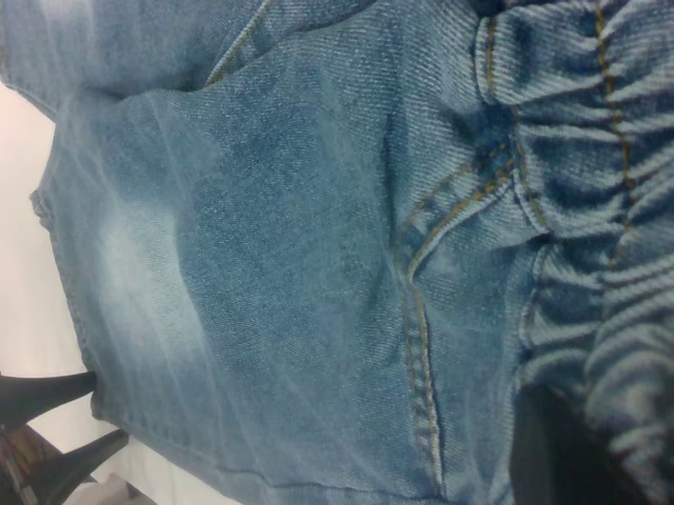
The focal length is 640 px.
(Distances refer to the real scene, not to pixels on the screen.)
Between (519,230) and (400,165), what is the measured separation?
42 mm

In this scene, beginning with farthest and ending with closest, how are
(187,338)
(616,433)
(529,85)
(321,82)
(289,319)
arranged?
1. (187,338)
2. (289,319)
3. (321,82)
4. (529,85)
5. (616,433)

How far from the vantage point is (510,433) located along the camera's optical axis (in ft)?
0.571

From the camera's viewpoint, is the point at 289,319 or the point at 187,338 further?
the point at 187,338

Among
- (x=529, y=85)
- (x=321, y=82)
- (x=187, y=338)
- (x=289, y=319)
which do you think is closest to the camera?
(x=529, y=85)

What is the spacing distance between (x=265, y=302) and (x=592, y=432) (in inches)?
7.08

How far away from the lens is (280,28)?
0.713 ft

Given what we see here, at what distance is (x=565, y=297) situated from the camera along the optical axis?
0.486ft

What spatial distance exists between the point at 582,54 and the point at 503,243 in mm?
48

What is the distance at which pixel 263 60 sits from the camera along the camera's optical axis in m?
0.226

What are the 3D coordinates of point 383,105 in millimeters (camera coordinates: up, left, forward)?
(43, -14, 179)

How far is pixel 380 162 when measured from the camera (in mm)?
188

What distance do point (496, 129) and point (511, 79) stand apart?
0.53 inches

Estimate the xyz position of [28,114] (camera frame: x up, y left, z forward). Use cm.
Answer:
(10.8, 22.7, 48.4)

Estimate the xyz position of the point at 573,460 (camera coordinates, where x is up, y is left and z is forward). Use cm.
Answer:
(-3.1, -3.6, 9.8)

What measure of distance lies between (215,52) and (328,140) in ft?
0.251

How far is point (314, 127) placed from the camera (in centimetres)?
21.4

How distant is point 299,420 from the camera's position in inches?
10.71

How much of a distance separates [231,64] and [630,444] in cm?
19.6

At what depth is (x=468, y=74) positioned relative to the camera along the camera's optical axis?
0.152 metres

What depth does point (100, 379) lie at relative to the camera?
0.499 meters

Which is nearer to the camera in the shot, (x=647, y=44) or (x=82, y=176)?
(x=647, y=44)

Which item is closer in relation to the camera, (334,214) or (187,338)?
(334,214)
